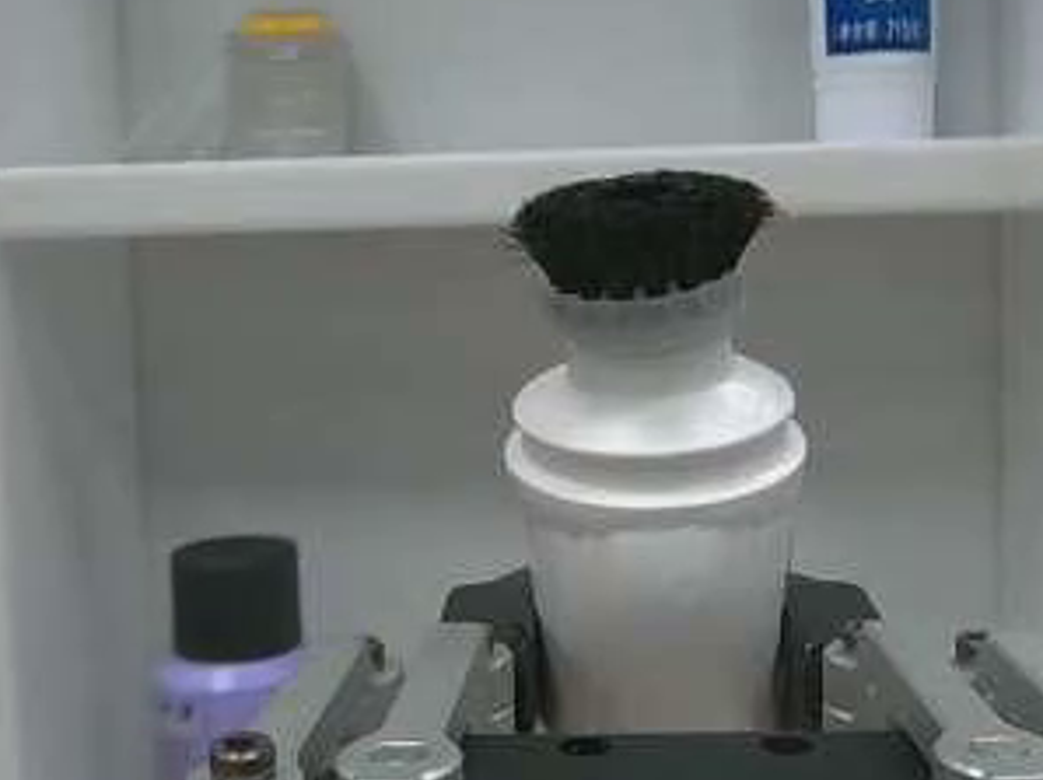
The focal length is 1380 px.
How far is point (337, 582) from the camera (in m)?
0.433
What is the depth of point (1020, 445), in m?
0.394
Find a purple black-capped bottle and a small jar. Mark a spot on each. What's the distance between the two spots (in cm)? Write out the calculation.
Purple black-capped bottle: pixel (239, 627), depth: about 35.4 cm
Small jar: pixel (285, 54), depth: about 37.6 cm
Difference in the image plane: about 15.2 cm
Depth difference = 37.6 - 35.4 = 2.2 cm
Total distance = sqrt(difference in the image plane^2 + depth difference^2) = sqrt(15.2^2 + 2.2^2) = 15.4 cm
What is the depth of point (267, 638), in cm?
35.6
